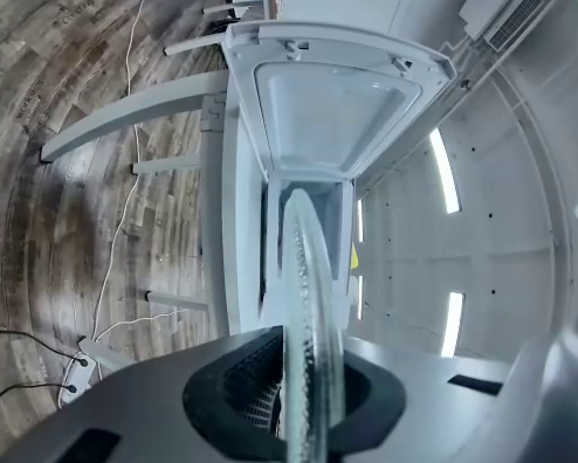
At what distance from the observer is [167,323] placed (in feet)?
3.224

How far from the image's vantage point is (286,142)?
0.318 m

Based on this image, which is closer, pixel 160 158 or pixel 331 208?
pixel 331 208

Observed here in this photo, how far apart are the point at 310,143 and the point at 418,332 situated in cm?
441.6

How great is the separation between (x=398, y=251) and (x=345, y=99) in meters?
4.833

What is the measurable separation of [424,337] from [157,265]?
444.5 centimetres

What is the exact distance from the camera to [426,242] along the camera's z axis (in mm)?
3165

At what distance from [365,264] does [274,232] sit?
18.339 ft

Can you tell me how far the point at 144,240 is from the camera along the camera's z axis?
0.837 metres

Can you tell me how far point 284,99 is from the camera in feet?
0.673

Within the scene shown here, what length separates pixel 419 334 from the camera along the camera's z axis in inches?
112.85

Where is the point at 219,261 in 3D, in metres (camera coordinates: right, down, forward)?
(-0.119, 0.051, 0.286)

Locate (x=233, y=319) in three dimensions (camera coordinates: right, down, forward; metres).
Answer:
(-0.097, 0.153, 0.278)

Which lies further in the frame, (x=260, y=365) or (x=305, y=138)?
(x=305, y=138)

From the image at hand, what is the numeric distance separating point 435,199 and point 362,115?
3.947 metres

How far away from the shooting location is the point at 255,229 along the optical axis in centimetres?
42.5

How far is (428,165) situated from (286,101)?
428.3 cm

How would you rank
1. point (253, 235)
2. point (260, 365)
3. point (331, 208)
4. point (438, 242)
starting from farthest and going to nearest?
point (438, 242), point (331, 208), point (253, 235), point (260, 365)

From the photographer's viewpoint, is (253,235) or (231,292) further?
(253,235)

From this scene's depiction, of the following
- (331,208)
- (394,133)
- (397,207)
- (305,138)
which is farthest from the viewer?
(397,207)

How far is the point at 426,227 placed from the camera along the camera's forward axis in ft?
10.472

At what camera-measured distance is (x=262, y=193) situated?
1.644 ft

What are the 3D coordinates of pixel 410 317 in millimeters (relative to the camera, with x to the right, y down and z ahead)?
(2766, 1939, 3293)
